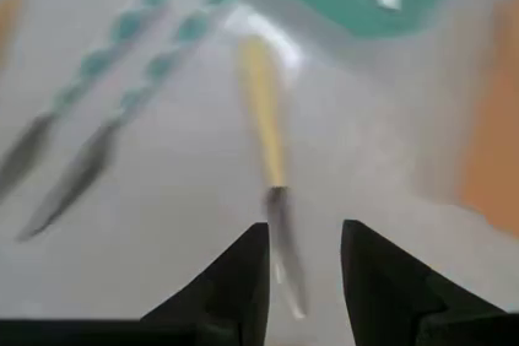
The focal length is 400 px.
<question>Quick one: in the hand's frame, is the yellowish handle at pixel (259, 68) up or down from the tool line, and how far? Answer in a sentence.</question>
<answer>The up/down offset of the yellowish handle at pixel (259, 68) from the tool axis, in the gripper frame, is 24 millimetres up.</answer>
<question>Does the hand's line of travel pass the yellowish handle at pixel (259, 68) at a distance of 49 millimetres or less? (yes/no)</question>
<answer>Yes.</answer>
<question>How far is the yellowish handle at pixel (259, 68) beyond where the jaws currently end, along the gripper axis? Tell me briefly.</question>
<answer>211 millimetres.</answer>
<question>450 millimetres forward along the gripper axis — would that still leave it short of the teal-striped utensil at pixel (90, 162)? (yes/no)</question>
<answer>No.</answer>
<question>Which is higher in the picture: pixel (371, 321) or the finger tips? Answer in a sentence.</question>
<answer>The finger tips are higher in the picture.</answer>
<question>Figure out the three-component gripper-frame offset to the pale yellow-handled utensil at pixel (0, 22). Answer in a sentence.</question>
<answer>I'd say 199 millimetres left, 57 millimetres up and 207 millimetres forward.</answer>
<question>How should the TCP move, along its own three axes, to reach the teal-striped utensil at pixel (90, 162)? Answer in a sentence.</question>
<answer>In the gripper frame, the offset from the fingertips to the teal-striped utensil at pixel (90, 162) is 142 millimetres left, 43 millimetres down and 189 millimetres forward.</answer>
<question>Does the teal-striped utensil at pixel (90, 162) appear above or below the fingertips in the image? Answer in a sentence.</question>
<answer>The teal-striped utensil at pixel (90, 162) appears above the fingertips in the image.</answer>
